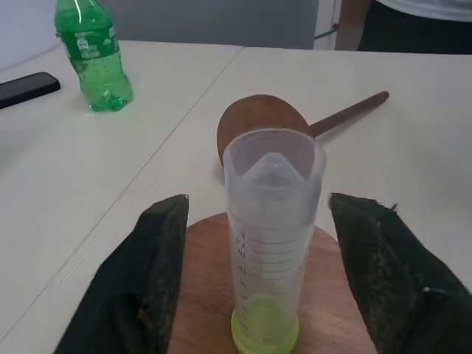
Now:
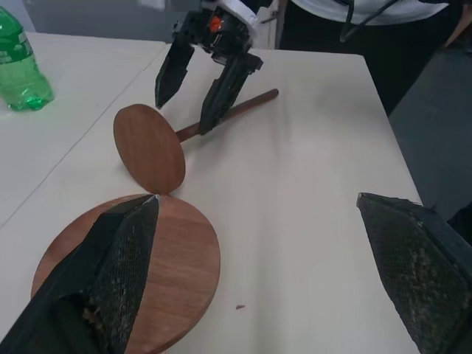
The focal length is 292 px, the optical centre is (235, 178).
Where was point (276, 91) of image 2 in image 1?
[386, 93]
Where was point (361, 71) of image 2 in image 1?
out of view
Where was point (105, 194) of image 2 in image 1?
[202, 205]
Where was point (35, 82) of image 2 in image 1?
[117, 81]
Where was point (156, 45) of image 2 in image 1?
[231, 48]
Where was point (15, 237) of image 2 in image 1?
[103, 253]
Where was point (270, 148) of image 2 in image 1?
[394, 158]
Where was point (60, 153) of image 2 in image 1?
[144, 156]
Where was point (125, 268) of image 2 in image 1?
on the gripper
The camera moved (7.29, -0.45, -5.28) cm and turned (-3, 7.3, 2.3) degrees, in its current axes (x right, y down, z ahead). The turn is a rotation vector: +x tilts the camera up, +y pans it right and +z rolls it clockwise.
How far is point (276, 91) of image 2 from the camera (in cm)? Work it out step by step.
In image 1: (386, 93)
Lens distortion: small
Corrected for the turn = (386, 93) rotated by (3, -7.3, -2.3) degrees = (340, 76)
Parallax in x = 340 - 276 = 64 px
Pixels from centre = 340 - 235 = 105 px
Depth = (focal length · move right - pixels from centre · move ahead) / parallax = (292 · 7.29 - 105 · (-5.28)) / 64 = (2128.68 - (-554.4)) / 64 = 2683.08 / 64 = 41.9 cm
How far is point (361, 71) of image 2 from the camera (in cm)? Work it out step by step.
In image 1: out of view, so can't triangulate
Depth ≈ 50.1 cm
